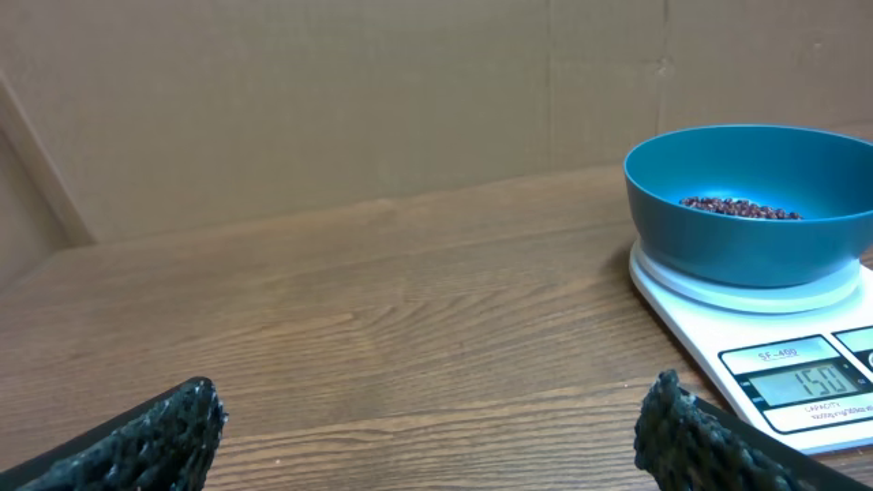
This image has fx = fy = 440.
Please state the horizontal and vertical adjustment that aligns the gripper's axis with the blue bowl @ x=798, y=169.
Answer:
288mm to the right, 26mm down.
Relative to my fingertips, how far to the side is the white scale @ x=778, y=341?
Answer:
214mm to the right.
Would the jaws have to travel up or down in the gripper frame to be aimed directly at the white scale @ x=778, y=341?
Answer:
Down.
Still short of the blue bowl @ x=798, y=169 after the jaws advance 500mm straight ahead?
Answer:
No.
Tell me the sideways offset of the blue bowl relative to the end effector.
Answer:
288mm to the right.
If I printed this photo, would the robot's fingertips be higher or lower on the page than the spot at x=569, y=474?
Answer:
Higher.
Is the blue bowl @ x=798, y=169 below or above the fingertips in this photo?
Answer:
Above.
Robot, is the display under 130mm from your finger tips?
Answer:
No.
